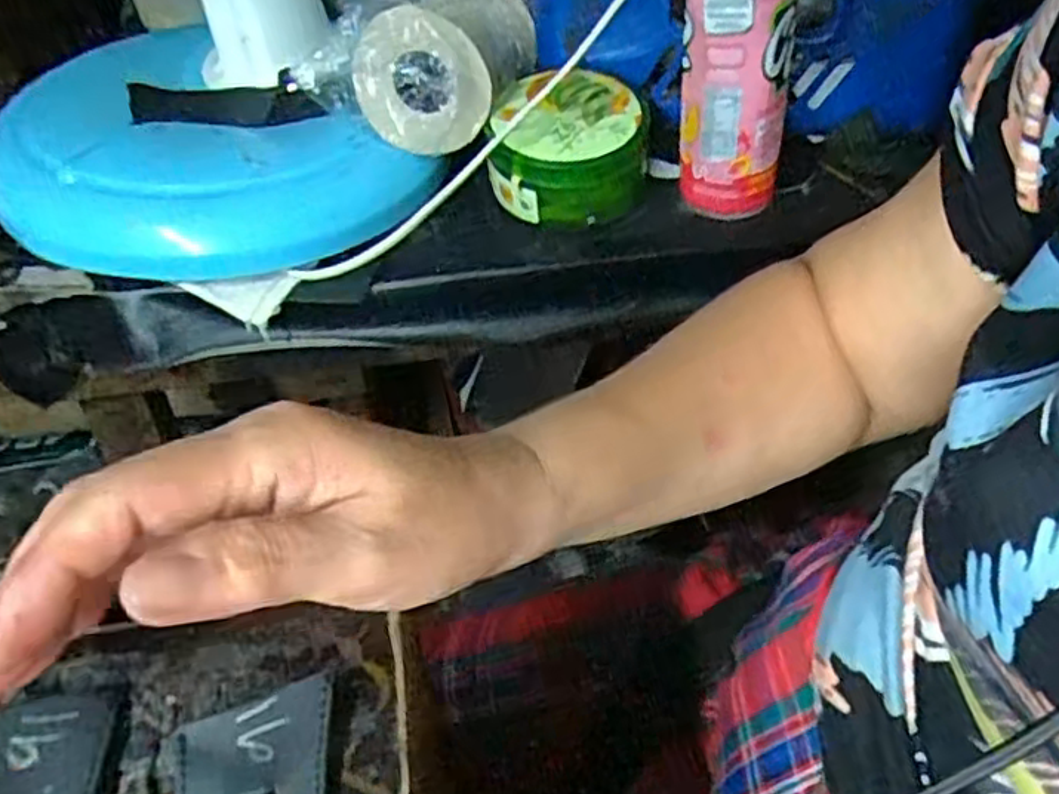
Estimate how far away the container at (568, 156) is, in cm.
55.7
